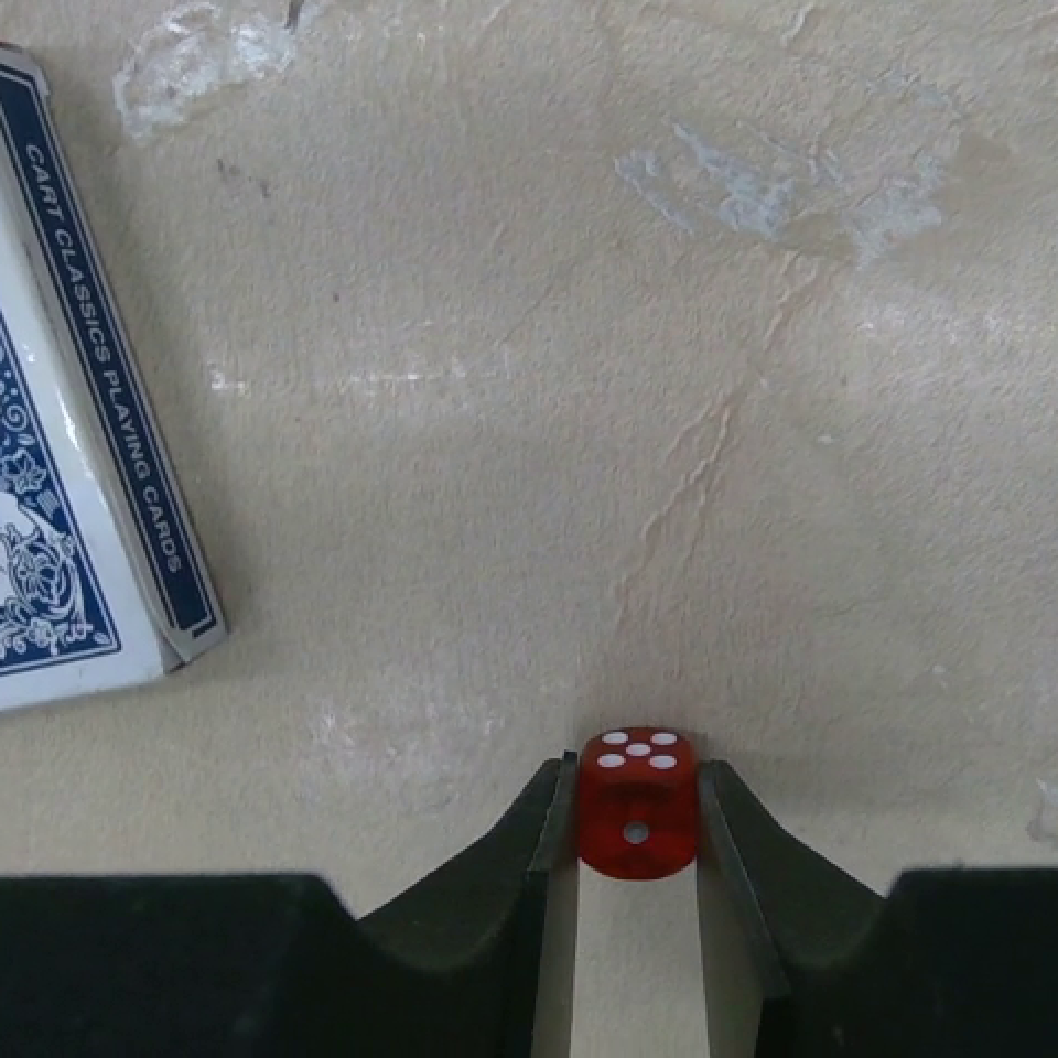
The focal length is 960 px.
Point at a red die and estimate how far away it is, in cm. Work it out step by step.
Pixel: (640, 759)
Edge pixels: (638, 728), (638, 878)
Apparent size = 878 - 728 = 150 px
Actual size ≈ 2.3 cm
Depth = focal length · actual size / apparent size = 960 · 2.3 / 150 = 14.7 cm
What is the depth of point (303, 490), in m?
0.150
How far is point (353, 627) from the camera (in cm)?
15.5
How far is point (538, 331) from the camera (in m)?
0.142
